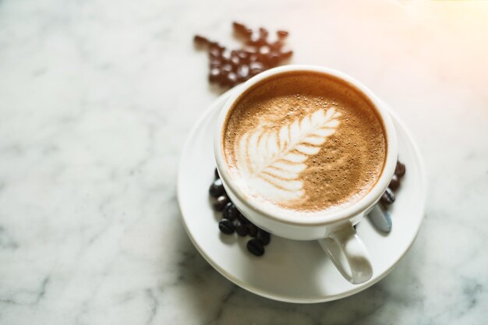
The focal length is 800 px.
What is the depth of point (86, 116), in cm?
58.4
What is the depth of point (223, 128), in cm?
47.6
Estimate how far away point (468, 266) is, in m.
0.516
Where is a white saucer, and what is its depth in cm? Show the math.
Pixel: (281, 253)
Edge pixels: (182, 213), (409, 246)
Span in pixels = √((409 - 182)² + (246 - 213)²) = 229 px
Real span ≈ 13.9 cm
Depth = focal length · real span / span in pixels = 800 · 13.9 / 229 = 48.6 cm
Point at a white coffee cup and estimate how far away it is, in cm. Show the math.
Pixel: (326, 221)
Edge pixels: (249, 79), (366, 280)
Span in pixels = √((366 - 249)² + (280 - 79)²) = 233 px
Real span ≈ 13.0 cm
Depth = focal length · real span / span in pixels = 800 · 13.0 / 233 = 44.6 cm
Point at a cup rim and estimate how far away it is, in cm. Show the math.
Pixel: (315, 214)
Edge pixels: (215, 136), (393, 171)
Span in pixels = √((393 - 215)² + (171 - 136)²) = 181 px
Real span ≈ 10.2 cm
Depth = focal length · real span / span in pixels = 800 · 10.2 / 181 = 45.1 cm
